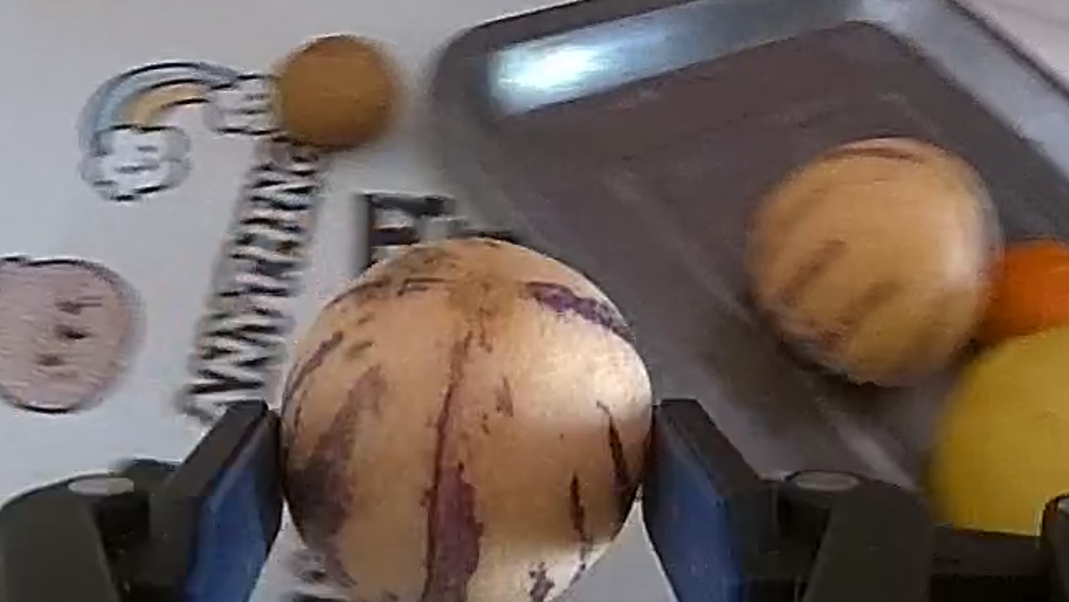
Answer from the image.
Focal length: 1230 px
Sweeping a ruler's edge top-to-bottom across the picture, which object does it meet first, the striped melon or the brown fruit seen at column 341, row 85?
the brown fruit
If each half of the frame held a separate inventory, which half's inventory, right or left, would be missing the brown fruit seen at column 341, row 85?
right
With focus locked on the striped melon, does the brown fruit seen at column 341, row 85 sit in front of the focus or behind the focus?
behind the focus
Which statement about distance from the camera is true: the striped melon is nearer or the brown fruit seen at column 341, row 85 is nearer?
the striped melon is nearer
